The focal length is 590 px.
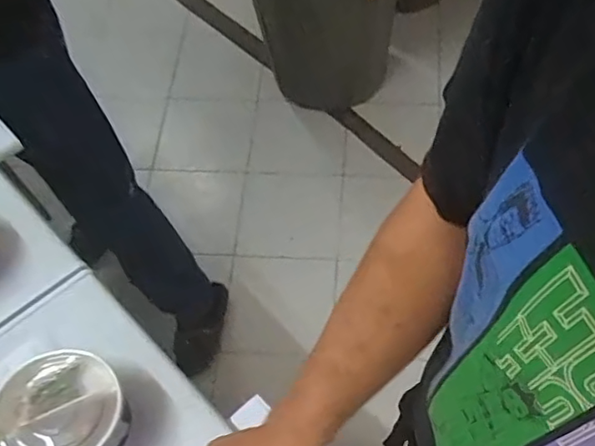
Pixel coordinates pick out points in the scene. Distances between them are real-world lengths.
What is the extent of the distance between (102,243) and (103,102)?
67.1 centimetres

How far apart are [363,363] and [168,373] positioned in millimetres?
338

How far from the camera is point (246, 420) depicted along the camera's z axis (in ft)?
2.22

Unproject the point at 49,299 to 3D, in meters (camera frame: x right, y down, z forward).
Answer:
(-0.304, 0.103, 0.768)

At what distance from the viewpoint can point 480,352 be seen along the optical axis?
0.29 m

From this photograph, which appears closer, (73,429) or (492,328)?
(492,328)

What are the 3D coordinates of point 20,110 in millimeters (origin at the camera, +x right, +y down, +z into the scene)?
(-508, -194, 1224)

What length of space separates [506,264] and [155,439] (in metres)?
0.52

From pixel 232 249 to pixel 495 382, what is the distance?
147.9 centimetres

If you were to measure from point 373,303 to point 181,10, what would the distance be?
2.02m

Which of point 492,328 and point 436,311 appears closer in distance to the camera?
point 492,328

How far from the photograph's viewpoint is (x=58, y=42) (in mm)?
1194

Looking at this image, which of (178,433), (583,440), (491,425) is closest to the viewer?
(583,440)

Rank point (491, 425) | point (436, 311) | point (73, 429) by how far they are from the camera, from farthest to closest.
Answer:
point (73, 429)
point (436, 311)
point (491, 425)

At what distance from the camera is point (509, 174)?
0.26 m

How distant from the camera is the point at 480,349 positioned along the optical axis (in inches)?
11.50

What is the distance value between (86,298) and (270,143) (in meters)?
1.20

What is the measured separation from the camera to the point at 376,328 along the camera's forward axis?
0.43 meters

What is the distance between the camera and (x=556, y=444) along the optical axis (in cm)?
25.3

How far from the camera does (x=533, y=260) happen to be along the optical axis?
23.6 centimetres

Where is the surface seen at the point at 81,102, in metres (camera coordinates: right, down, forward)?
(-0.417, -0.220, 1.283)

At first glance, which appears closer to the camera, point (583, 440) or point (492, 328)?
point (583, 440)

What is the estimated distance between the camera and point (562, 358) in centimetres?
22.9
